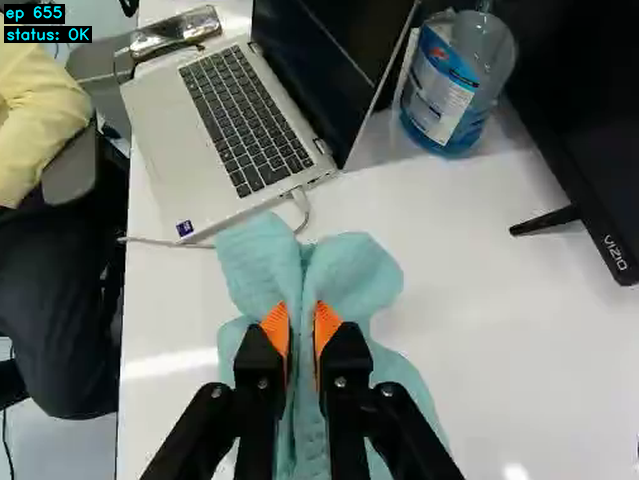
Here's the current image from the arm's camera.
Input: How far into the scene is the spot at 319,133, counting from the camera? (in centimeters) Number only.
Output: 41.4
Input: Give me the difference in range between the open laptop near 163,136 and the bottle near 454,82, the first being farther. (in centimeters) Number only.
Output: 9.7
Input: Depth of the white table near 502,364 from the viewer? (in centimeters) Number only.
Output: 29.0
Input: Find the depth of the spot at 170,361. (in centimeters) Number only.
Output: 29.9
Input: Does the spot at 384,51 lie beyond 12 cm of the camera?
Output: Yes
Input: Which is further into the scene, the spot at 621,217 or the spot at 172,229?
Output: spot at 172,229
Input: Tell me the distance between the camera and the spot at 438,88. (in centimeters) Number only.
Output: 34.1
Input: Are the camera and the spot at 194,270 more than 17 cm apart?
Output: Yes
